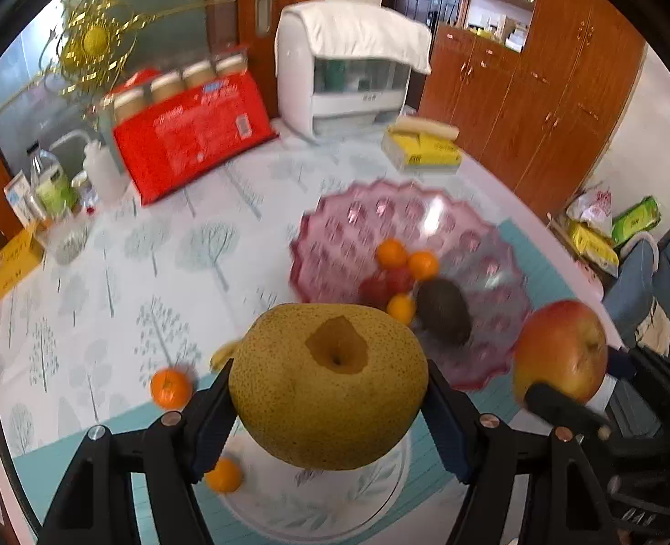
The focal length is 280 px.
Operator: So how far away from us is the point at column 265, row 324 in this picture?
Robot: 9.1 centimetres.
Operator: Roughly how far is the point at column 508, row 420 from the point at column 208, row 344 in the actual scene?
Robot: 35.7 centimetres.
Operator: Who's farther from the camera here, the point at column 254, row 237 or the point at column 508, row 420?
Robot: The point at column 254, row 237.
Operator: The point at column 265, row 324 is how far from the point at column 503, row 360?
Robot: 23.3 centimetres.
Operator: the point at column 208, row 344 vs the point at column 524, row 90, which is further away
Robot: The point at column 524, row 90.
